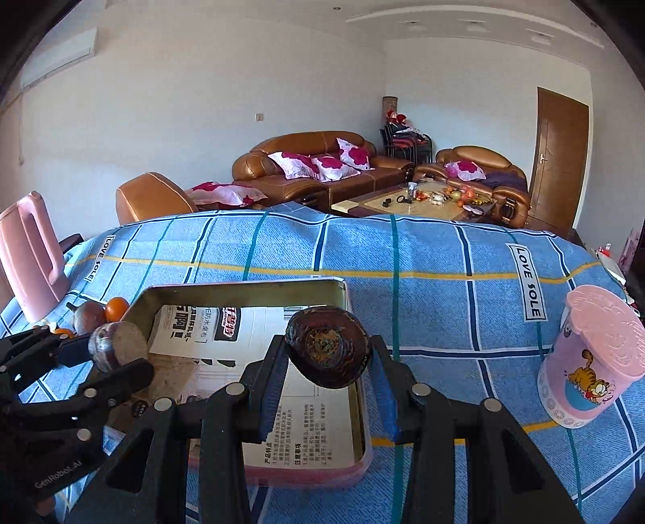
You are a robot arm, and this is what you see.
**Which one's nearer, the point at (251,323) or the point at (193,194)?**
The point at (251,323)

**Which is the more distant of the point at (290,428) and the point at (384,240)?**
The point at (384,240)

**What is the range offset of the point at (396,283) behind the point at (265,416)?**
15.7 cm

